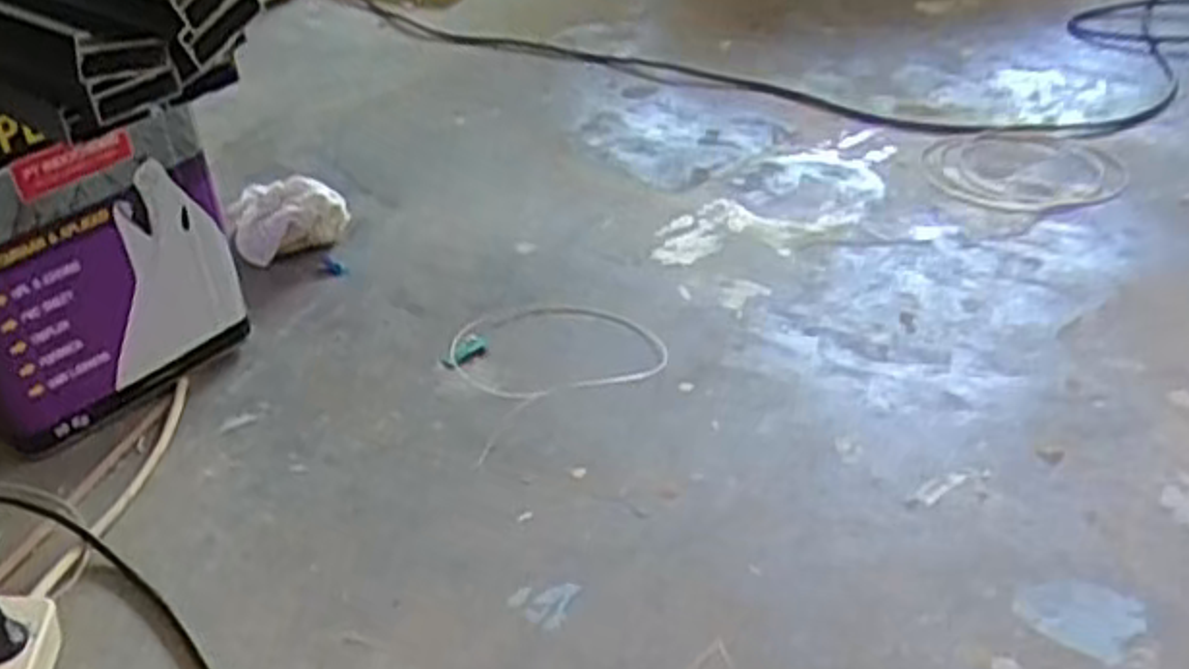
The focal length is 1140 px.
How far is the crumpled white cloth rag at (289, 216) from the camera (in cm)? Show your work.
Edges: (231, 235), (344, 197)
Physical size ≈ 12.8 cm
Size in the image = sqrt((344 - 231)^2 + (235 - 197)^2) = 119 px
Depth = focal length * physical size / size in the image = 1140 * 12.8 / 119 = 122.6 cm
